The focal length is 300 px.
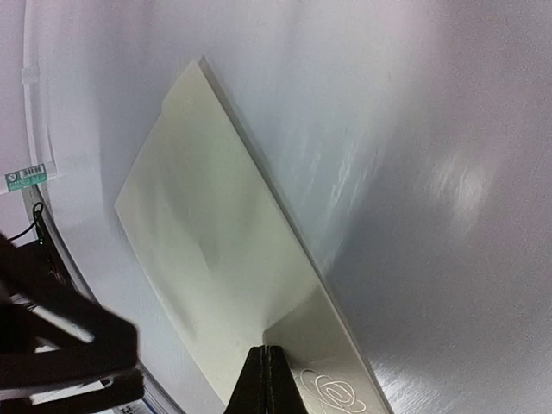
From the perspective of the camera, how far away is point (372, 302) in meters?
0.06

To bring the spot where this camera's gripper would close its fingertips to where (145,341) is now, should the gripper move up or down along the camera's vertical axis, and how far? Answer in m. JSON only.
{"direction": "down", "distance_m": 0.057}

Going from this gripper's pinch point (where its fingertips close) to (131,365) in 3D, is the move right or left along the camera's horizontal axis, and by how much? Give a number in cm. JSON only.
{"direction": "left", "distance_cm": 4.2}

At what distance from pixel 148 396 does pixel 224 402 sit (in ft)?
0.65

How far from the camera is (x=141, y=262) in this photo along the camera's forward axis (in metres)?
0.15

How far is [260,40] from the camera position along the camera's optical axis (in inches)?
2.40

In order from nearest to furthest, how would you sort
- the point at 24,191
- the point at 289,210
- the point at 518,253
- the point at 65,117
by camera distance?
1. the point at 518,253
2. the point at 289,210
3. the point at 65,117
4. the point at 24,191

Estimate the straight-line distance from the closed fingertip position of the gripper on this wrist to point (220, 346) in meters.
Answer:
0.03

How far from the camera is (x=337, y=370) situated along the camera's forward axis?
0.08m

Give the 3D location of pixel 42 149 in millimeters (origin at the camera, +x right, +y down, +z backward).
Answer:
(-306, -78, -314)

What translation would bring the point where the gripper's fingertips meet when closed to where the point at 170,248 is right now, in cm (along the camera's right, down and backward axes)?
(-4.1, -3.5, -2.5)

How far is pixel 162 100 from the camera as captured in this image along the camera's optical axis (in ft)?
0.30

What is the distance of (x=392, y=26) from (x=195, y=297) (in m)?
0.12

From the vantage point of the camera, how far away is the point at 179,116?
8.9 cm

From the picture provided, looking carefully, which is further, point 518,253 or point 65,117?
point 65,117

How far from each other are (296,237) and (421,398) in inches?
2.22

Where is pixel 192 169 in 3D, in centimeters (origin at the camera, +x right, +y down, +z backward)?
(-2.4, -1.2, -9.2)

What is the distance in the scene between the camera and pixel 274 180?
0.235 feet

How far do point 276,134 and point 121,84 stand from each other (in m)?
0.09

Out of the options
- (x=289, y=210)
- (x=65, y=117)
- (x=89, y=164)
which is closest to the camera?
(x=289, y=210)

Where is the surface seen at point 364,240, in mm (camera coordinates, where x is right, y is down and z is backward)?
(20, 7, -60)

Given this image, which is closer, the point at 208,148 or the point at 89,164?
the point at 208,148

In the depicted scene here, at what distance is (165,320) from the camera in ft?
0.51

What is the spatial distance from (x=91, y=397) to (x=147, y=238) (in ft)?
0.26

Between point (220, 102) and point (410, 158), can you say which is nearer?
point (410, 158)

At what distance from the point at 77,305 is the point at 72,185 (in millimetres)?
188

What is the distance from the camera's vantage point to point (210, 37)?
7.1cm
